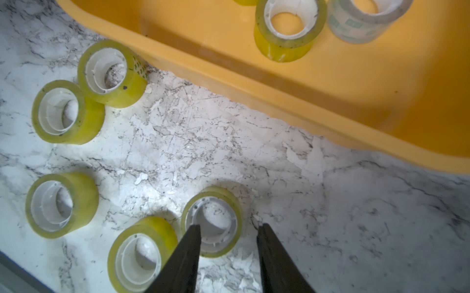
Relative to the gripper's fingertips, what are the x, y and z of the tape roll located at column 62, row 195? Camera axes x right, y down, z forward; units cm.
(-14.7, -0.8, 4.8)
